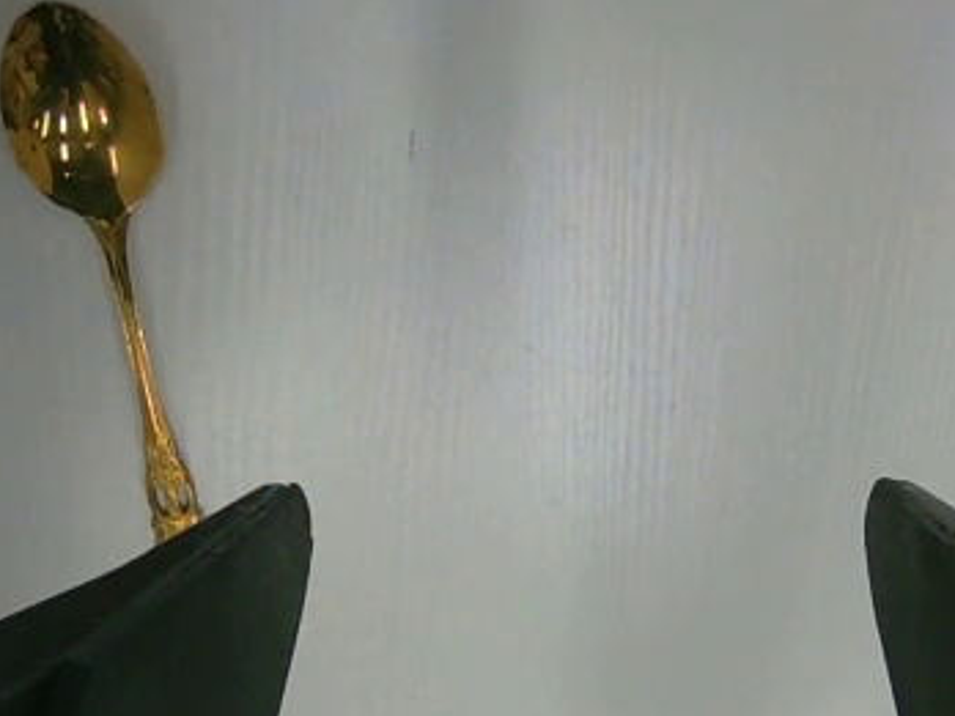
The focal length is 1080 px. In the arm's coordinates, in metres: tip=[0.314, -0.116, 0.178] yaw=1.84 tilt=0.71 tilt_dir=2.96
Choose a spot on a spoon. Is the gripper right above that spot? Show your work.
Spoon: at (78, 102)
Going straight down, the gripper lands at: (383, 308)
Gap right in the image: about -0.070 m
Gap up in the image: about 0.057 m
Image right, in the arm's axes = (cos(yaw), sin(yaw)) = (cos(1.84), sin(1.84)) = (-0.266, 0.964)
Image up, in the arm's axes = (-sin(yaw), cos(yaw)) = (-0.964, -0.266)
Move = gap right * image right + gap up * image up = -0.070 * (-0.266, 0.964) + 0.057 * (-0.964, -0.266) = (-0.036, -0.083) m
Target = tip + move = (0.314, -0.116) + (-0.036, -0.083) = (0.278, -0.199) m
Distance to move = sqrt((-0.036)^2 + (-0.083)^2) = 0.090 m
Lined up (within 0.02 m)? 0.090 >= 0.02, so no
